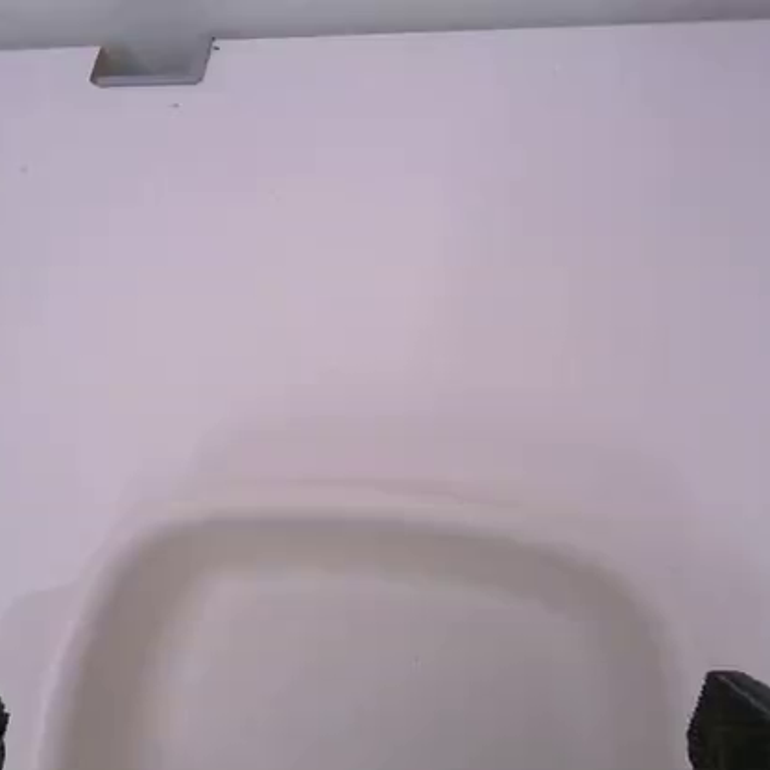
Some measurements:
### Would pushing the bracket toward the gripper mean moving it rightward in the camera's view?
yes

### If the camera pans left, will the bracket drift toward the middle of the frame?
yes

